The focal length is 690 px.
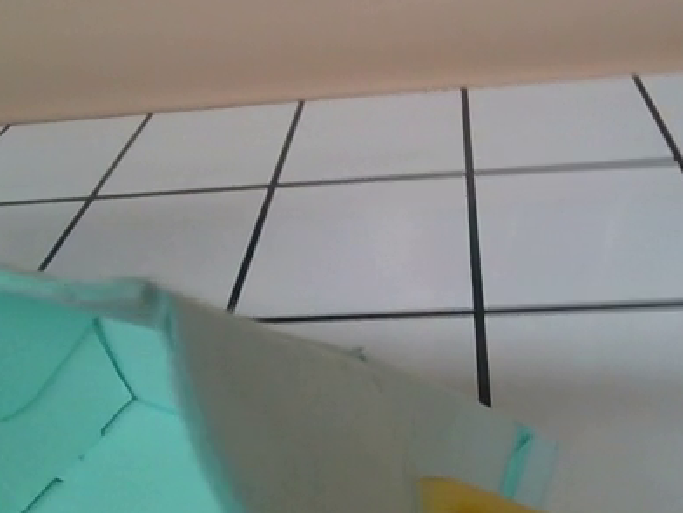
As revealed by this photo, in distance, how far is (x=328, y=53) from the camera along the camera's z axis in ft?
1.462

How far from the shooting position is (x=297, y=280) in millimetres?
291

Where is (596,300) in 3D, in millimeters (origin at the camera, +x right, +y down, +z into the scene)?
(96, 17, 255)

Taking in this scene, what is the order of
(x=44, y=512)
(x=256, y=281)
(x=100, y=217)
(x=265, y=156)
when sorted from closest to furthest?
1. (x=44, y=512)
2. (x=256, y=281)
3. (x=100, y=217)
4. (x=265, y=156)

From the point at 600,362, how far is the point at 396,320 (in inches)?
2.98

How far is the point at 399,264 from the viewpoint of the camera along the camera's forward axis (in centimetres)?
29.0

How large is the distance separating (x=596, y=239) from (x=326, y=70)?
23.5cm

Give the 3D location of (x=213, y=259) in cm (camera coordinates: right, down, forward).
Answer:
(-5.7, 0.1, 31.3)

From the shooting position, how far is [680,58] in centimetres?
40.9

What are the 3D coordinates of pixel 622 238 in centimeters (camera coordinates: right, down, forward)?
(11.7, -0.8, 28.1)

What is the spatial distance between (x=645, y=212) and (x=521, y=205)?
0.053 metres

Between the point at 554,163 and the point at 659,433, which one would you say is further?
the point at 554,163

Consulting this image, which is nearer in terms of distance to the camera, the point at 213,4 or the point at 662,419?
the point at 662,419

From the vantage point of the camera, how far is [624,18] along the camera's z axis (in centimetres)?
40.6

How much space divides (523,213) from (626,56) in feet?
0.589

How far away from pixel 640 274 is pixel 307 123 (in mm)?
216

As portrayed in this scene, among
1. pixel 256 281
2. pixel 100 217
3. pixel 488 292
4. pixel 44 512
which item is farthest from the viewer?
pixel 100 217

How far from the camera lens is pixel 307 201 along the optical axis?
1.111ft

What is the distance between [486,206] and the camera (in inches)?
12.36

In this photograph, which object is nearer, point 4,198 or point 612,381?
point 612,381

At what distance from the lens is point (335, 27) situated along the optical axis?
436 millimetres

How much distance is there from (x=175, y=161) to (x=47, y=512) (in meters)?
0.229

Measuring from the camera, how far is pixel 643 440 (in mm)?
204
